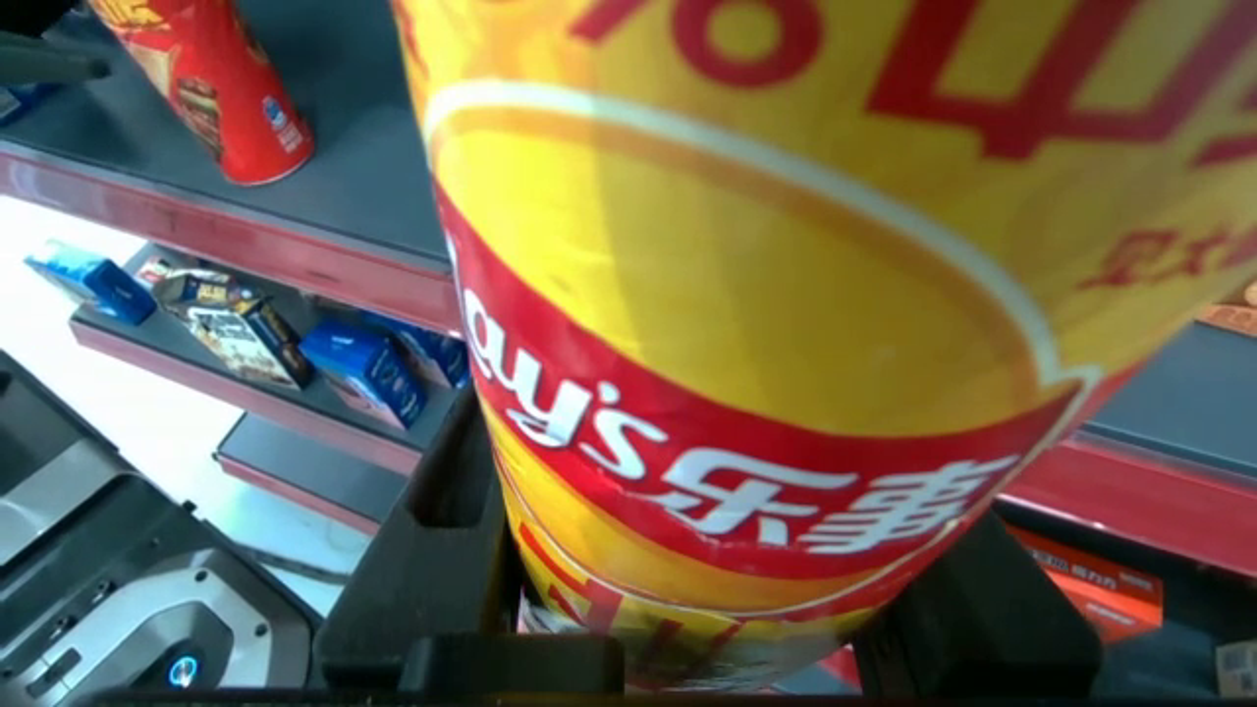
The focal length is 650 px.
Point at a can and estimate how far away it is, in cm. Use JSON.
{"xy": [185, 38], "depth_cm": 34.4}
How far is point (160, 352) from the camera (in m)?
0.896
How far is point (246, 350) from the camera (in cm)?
78.0
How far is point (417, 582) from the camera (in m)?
0.076
